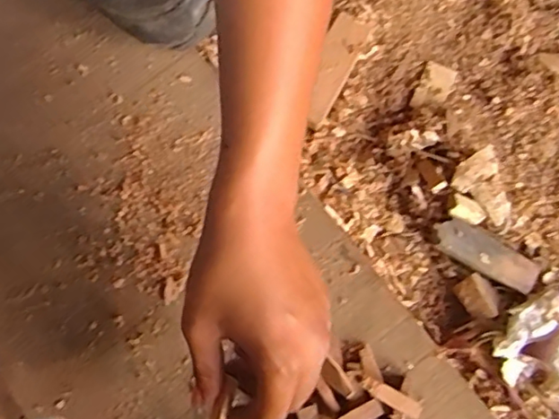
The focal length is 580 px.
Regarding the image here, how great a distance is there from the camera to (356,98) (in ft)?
1.722

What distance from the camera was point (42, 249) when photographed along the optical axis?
46.0 cm

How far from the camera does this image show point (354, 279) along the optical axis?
44.0 centimetres

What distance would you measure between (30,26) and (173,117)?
15.6 centimetres

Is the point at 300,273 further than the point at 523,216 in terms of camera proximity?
No

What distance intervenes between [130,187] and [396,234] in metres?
0.223

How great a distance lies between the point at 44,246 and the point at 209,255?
20.0 centimetres

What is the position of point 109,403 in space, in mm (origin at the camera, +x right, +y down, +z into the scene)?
(-126, 144, 430)

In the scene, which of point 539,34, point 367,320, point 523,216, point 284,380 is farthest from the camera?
point 539,34

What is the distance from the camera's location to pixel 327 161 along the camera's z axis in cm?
48.4

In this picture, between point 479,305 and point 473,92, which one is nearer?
point 479,305

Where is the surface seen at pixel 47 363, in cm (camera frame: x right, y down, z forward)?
(-17.5, 11.7, 43.9)

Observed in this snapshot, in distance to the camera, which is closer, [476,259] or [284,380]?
[284,380]

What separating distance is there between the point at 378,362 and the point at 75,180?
279 millimetres

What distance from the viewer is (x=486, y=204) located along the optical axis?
476mm

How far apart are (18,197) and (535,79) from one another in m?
0.455

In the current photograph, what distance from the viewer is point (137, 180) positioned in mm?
472

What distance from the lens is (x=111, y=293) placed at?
17.71 inches

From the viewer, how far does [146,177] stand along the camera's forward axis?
0.472 meters

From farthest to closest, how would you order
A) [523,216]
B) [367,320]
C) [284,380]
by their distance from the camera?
[523,216], [367,320], [284,380]

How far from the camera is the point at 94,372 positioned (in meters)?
0.436

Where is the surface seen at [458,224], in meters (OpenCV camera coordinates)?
(0.146, 0.012, 0.467)

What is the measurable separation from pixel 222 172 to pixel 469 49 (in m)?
0.326
